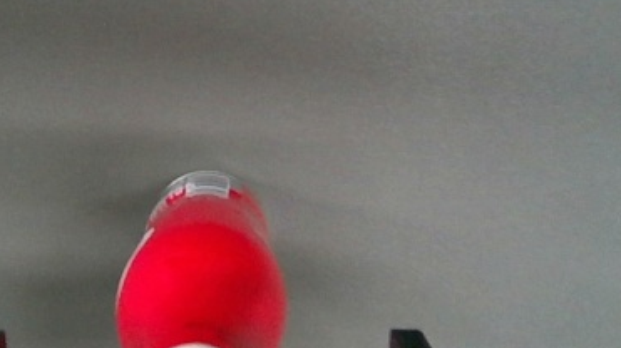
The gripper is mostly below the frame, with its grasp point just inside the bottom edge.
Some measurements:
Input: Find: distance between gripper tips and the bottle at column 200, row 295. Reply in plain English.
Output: The Euclidean distance from the gripper fingertips to the bottle at column 200, row 295 is 1.2 centimeters.
